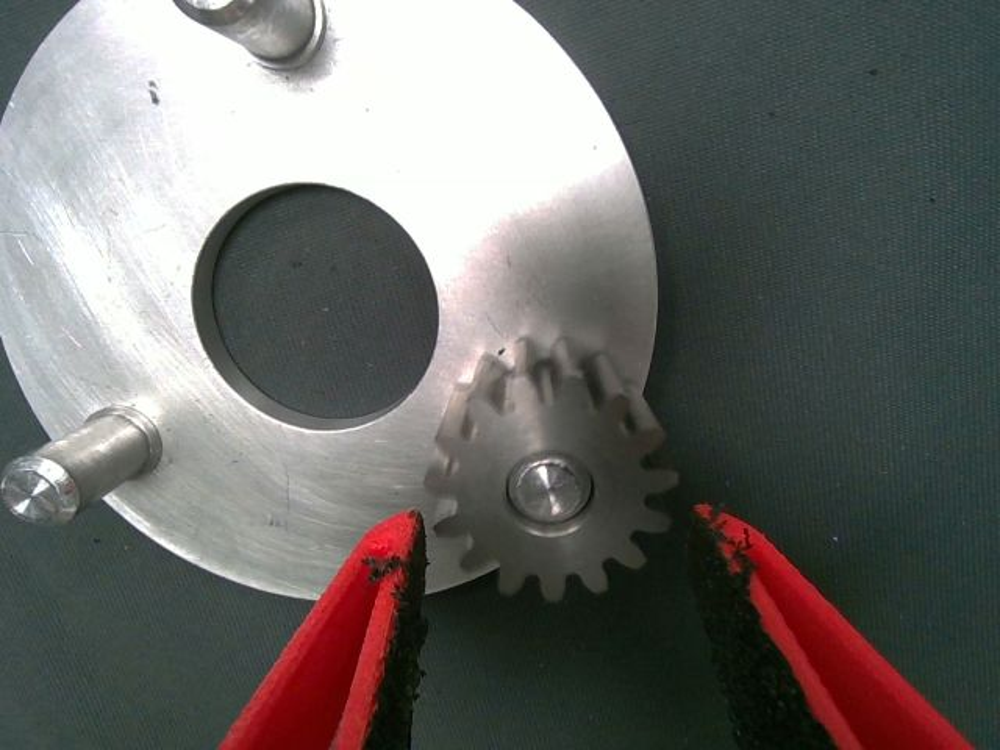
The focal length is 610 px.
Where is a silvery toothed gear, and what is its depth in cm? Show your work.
Position in the image: (542, 480)
Edges: (450, 402), (638, 531)
Size in the image = sqrt((638 - 450)^2 + (531 - 402)^2) = 228 px
Real size ≈ 3.7 cm
Depth = focal length * real size / size in the image = 610 * 3.7 / 228 = 9.9 cm
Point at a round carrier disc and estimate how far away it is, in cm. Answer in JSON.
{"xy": [442, 110], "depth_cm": 11.0}
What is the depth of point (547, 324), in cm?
12.1
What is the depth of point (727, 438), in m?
0.131
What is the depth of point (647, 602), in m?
0.144
